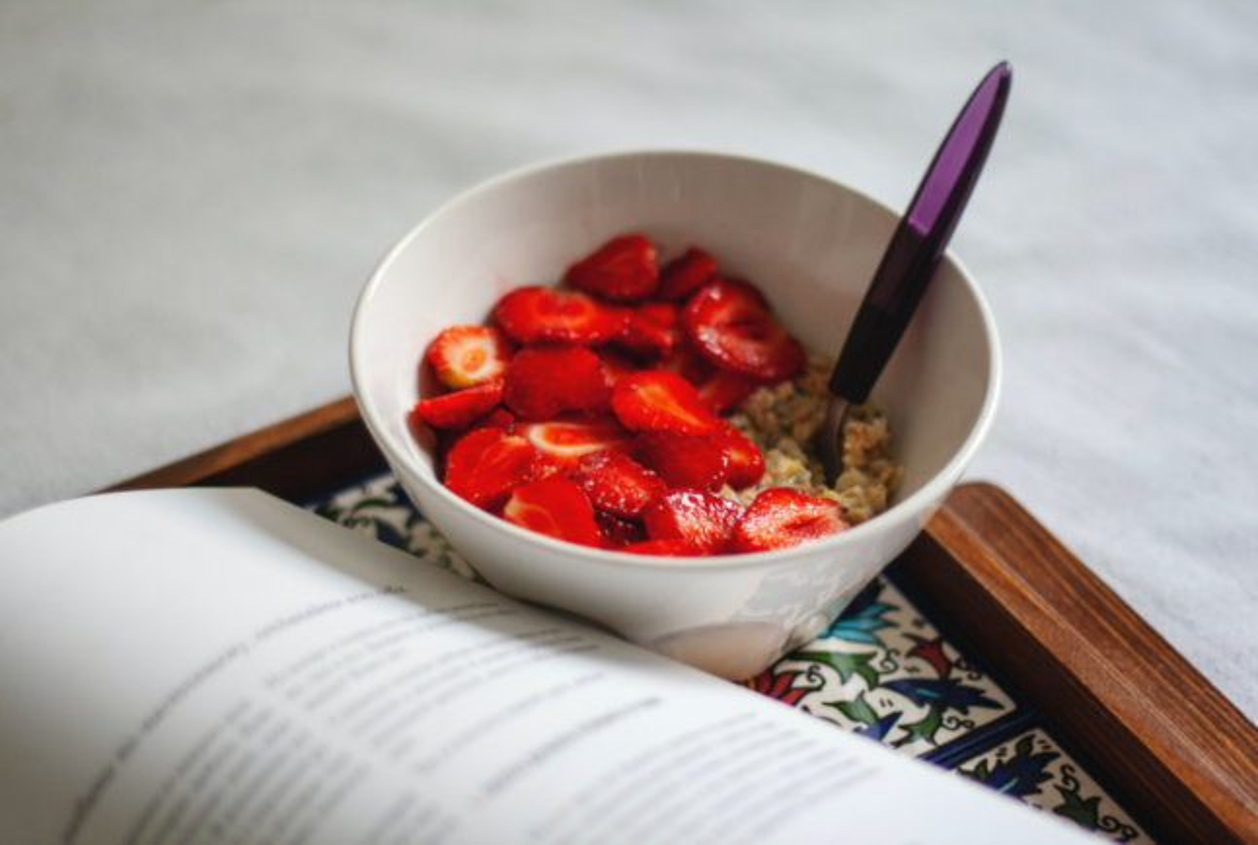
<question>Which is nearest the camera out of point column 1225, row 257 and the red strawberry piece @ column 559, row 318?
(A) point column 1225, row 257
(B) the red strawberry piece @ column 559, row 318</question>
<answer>(B)</answer>
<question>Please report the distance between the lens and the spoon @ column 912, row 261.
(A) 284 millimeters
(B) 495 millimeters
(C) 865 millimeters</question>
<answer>(A)</answer>
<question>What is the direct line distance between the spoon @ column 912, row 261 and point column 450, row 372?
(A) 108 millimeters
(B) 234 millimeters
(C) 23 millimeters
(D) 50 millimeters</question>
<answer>(A)</answer>
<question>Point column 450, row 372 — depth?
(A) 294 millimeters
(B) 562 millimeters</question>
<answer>(A)</answer>
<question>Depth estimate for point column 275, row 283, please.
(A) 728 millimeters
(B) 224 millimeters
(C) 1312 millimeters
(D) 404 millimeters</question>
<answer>(D)</answer>
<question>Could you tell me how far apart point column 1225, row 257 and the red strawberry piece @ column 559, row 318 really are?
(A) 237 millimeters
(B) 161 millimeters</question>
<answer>(A)</answer>
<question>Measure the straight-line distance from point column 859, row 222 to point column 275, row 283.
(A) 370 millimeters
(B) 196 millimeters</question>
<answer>(B)</answer>
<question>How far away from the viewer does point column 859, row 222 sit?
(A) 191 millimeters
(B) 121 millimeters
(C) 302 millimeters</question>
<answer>(C)</answer>
